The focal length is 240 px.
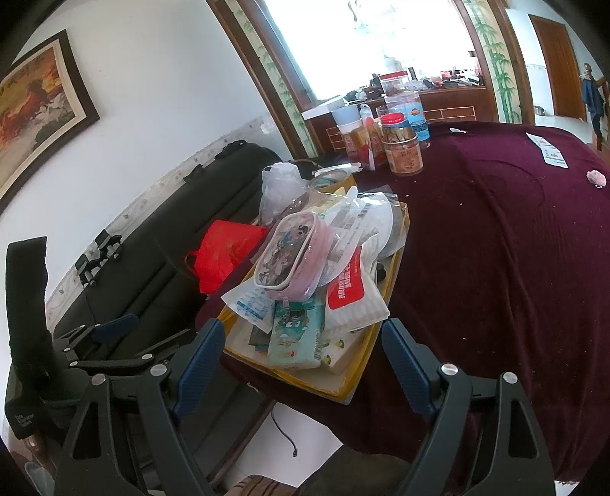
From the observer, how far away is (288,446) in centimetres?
76.2

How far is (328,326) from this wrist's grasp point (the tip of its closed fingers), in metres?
0.10

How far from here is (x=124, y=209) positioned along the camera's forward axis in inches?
40.45

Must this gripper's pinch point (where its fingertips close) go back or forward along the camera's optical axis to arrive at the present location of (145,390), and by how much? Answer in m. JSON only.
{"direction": "back", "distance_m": 0.072}

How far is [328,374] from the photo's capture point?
0.637 ft

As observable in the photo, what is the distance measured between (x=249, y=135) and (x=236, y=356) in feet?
5.90

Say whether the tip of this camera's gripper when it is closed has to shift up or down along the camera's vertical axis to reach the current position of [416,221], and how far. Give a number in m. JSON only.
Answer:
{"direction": "up", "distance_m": 0.093}

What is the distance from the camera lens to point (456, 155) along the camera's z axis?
0.45 m

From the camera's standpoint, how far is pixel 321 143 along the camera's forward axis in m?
1.56

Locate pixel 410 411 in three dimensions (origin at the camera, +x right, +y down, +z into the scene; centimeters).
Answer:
(9.3, 13.6, 15.8)

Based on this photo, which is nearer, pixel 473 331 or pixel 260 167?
pixel 473 331

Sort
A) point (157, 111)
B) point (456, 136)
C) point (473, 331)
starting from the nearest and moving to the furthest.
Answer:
point (473, 331) < point (456, 136) < point (157, 111)

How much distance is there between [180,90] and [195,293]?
4.277 ft

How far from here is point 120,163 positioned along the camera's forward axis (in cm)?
95.1

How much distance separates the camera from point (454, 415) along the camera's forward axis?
0.155 feet

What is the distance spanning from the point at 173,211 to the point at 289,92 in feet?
3.71

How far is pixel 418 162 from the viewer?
443mm

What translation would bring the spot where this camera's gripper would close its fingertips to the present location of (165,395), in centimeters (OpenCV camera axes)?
(-4.9, 1.2, -6.9)

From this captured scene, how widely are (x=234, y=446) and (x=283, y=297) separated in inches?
38.97

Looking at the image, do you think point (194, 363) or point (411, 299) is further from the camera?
point (411, 299)

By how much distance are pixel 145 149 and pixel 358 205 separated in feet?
4.61

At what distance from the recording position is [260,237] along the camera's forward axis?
0.96 m

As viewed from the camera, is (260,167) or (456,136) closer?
(456,136)

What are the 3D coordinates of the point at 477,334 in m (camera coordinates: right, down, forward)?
(0.174, 0.078, 0.178)

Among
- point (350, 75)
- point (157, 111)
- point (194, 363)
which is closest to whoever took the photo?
point (194, 363)

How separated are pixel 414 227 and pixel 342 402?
0.893 feet

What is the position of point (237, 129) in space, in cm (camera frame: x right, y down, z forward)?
(-50.3, -95.4, 153.9)
